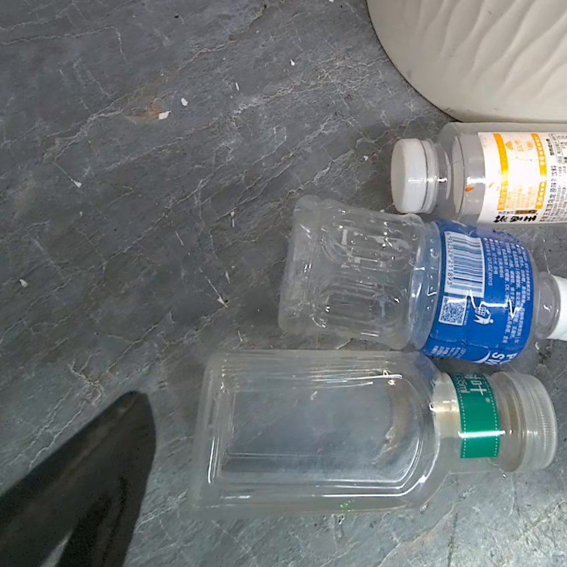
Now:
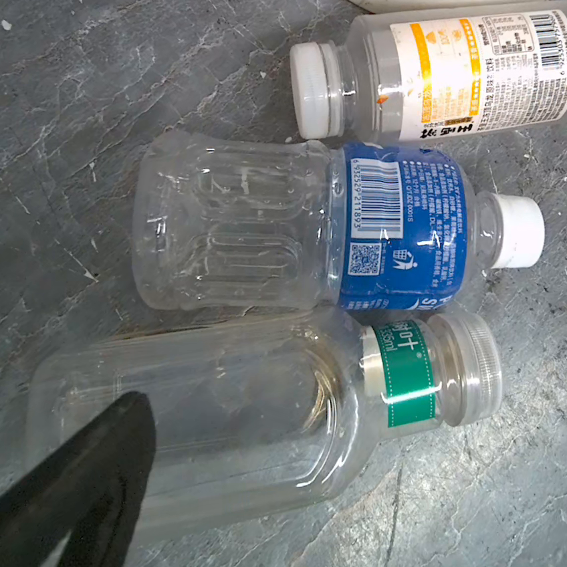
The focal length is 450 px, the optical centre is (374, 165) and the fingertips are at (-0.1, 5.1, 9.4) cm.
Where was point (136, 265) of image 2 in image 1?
[282, 291]
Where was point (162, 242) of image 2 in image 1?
[304, 276]
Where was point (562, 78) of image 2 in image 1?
out of view
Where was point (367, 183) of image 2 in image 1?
[458, 251]
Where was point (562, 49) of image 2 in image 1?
out of view
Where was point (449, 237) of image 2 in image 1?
[520, 302]
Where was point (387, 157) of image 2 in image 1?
[471, 233]
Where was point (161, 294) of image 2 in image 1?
[295, 318]
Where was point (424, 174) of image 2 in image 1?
[501, 250]
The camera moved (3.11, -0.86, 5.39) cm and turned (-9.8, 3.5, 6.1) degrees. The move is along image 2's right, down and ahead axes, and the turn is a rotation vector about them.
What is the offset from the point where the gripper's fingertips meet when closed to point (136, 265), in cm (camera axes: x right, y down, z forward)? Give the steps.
In image 1: (282, 291)
Lens distortion: small
With the camera's turn undone = (282, 291) rotated by (9.8, -3.5, -6.1) degrees = (266, 222)
Parallax in x = 266 - 136 = 130 px
Pixels from centre = 266 - 374 = -108 px
Depth = (focal length × move right - pixels from centre × move ahead) / parallax = (450 × 3.11 - (-108) × 5.39) / 130 = (1399.5 - (-582.12)) / 130 = 1981.62 / 130 = 15.2 cm
Right of the camera ≈ -8.1 cm
Down from the camera ≈ 3.2 cm
Offset = (right, down, depth) - fingertips = (-8.1, 3.2, 15.2) - (-0.1, 5.1, 9.4) = (-8.0, -1.9, 5.8) cm
Would closing now pinch that exact spot? no
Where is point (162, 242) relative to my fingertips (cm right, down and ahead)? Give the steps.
In image 1: (304, 276)
Lens distortion: small
With the camera's turn undone = (304, 276) rotated by (9.8, -3.5, -6.1) degrees = (286, 206)
Parallax in x = 286 - 162 = 124 px
Pixels from centre = 286 - 374 = -88 px
Depth = (focal length × move right - pixels from centre × move ahead) / parallax = (450 × 3.11 - (-88) × 5.39) / 124 = (1399.5 - (-474.32)) / 124 = 1873.82 / 124 = 15.1 cm
Right of the camera ≈ -7.1 cm
Down from the camera ≈ 2.4 cm
Offset = (right, down, depth) - fingertips = (-7.1, 2.4, 15.1) - (-0.1, 5.1, 9.4) = (-7.0, -2.7, 5.7) cm
Would closing now pinch that exact spot? no
